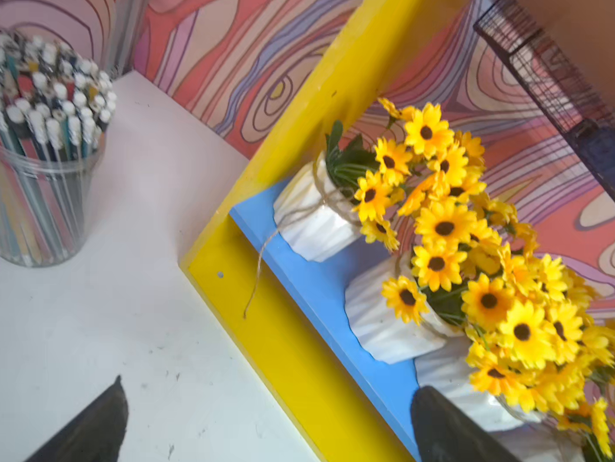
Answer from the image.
**Question:** Would moving the gripper ahead by 10 cm carry its fingertips past the dangling twine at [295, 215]? Answer yes or no.
**Answer:** no

**Question:** From the gripper's fingertips, which is farther away: the white ribbed sunflower pot at [315, 232] or the blue board at [315, 282]?
**Answer:** the blue board

**Question:** is the dangling twine on the right or left of the robot hand in this shot?
**Answer:** right

